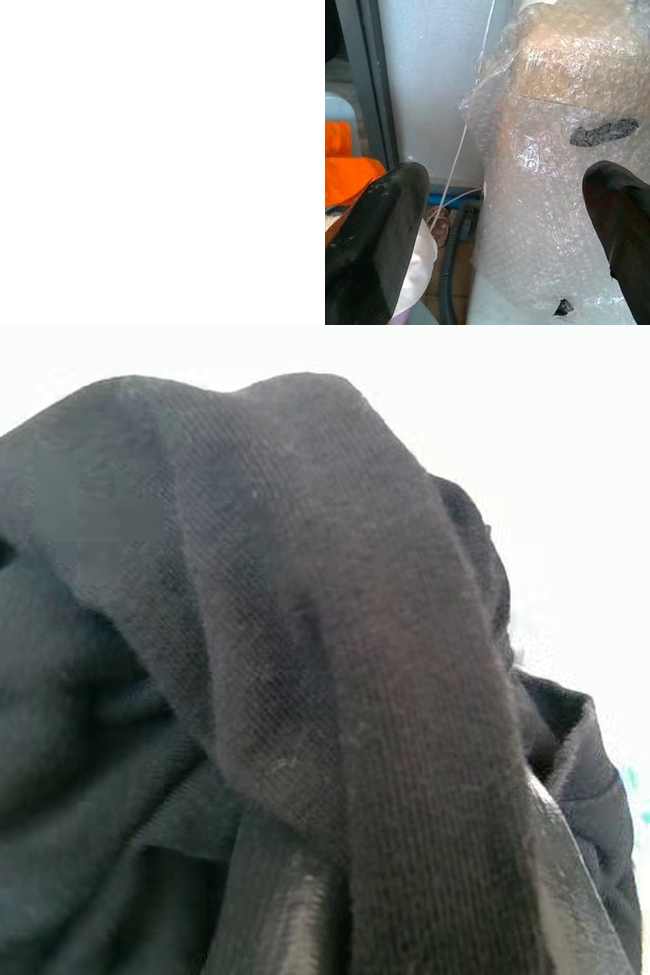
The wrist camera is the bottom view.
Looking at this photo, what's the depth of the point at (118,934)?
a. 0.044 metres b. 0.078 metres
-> b. 0.078 metres
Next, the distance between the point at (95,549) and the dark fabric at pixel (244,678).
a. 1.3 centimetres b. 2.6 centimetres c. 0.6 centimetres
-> b. 2.6 centimetres
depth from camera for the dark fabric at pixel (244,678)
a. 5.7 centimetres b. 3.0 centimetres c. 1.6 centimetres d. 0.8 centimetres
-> a. 5.7 centimetres
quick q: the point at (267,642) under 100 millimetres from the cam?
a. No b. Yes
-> b. Yes
